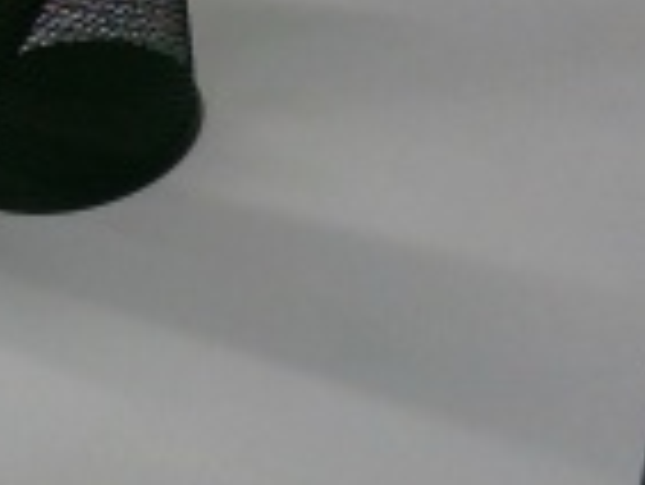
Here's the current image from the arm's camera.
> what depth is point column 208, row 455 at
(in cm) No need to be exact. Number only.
21
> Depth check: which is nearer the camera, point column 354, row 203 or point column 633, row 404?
point column 633, row 404
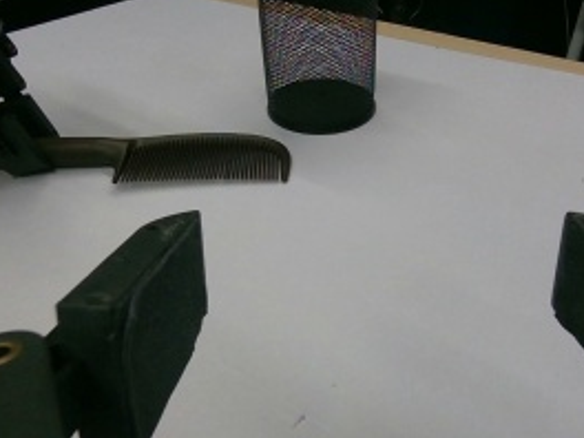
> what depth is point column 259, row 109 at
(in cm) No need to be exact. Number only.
38
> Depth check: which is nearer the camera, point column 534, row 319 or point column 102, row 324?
point column 102, row 324
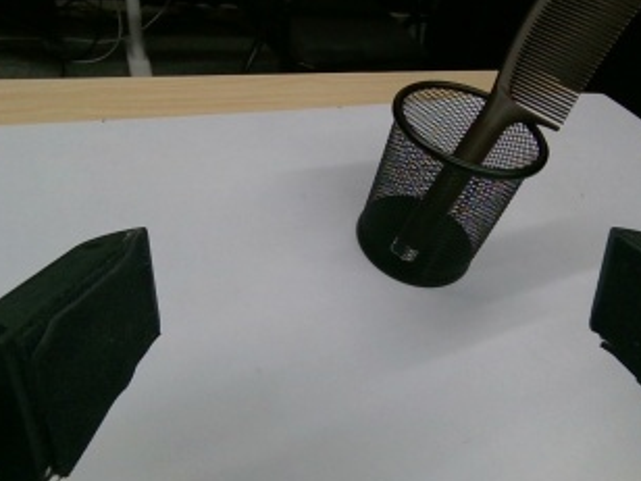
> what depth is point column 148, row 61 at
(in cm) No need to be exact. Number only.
165
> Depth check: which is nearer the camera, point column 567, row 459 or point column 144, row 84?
point column 567, row 459
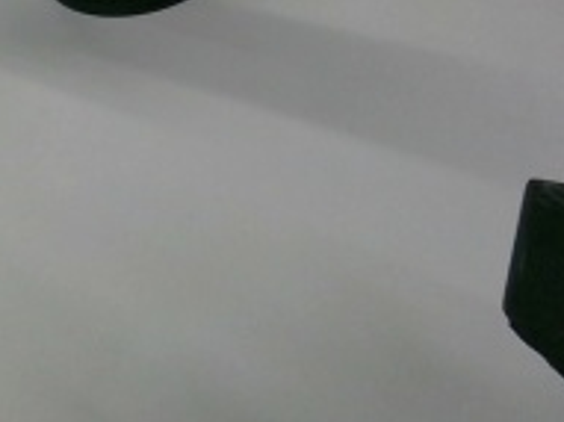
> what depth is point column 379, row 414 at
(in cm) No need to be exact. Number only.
16
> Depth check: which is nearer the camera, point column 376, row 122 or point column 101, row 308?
point column 101, row 308
